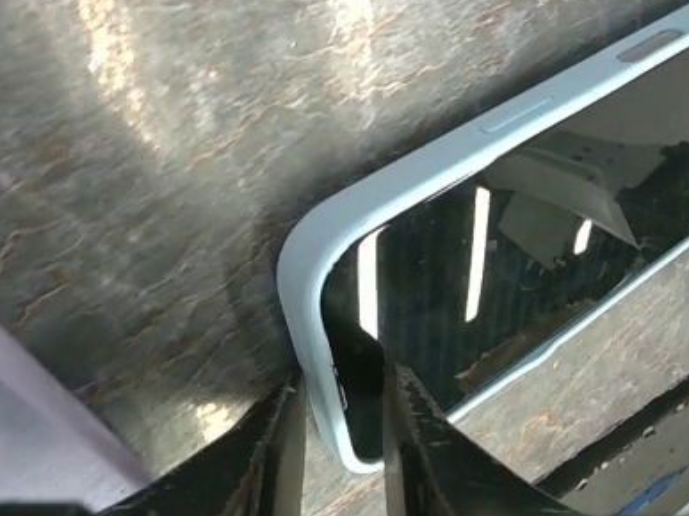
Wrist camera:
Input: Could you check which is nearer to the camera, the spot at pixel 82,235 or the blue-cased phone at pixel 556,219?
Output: the spot at pixel 82,235
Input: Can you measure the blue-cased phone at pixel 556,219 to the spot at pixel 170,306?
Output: ~9.0 centimetres
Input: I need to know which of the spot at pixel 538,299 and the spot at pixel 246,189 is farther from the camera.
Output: the spot at pixel 538,299
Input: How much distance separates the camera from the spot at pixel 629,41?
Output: ~15.8 centimetres
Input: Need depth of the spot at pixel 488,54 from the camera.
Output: ~14.0 centimetres
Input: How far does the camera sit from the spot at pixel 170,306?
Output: ~12.2 centimetres
